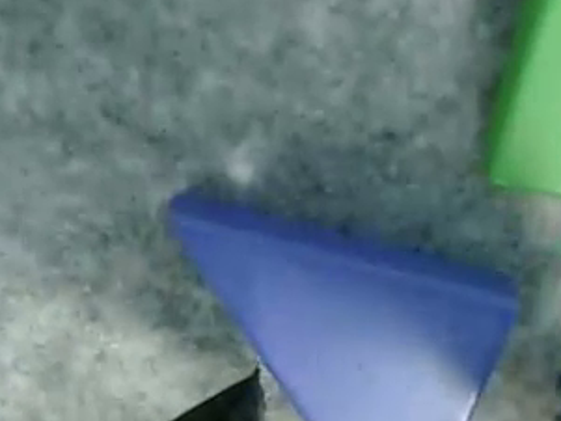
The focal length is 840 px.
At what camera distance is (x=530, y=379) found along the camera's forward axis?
12.4 centimetres

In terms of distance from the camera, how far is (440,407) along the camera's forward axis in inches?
4.46

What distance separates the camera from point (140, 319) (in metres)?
0.12

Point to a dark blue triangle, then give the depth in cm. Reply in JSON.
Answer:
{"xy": [343, 341], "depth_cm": 11.3}

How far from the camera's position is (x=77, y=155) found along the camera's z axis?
0.12m

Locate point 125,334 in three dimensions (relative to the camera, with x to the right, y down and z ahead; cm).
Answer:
(-2.3, 1.9, 12.6)

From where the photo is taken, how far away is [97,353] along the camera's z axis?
0.419 feet

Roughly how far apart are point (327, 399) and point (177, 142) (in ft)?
0.14

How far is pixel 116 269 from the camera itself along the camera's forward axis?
122 millimetres

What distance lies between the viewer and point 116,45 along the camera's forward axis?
11.0 centimetres

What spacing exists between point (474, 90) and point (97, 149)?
50mm

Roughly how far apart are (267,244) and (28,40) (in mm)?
40

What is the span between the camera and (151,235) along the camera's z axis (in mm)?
120

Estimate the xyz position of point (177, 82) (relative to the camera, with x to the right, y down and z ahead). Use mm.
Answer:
(-13, -17, 112)
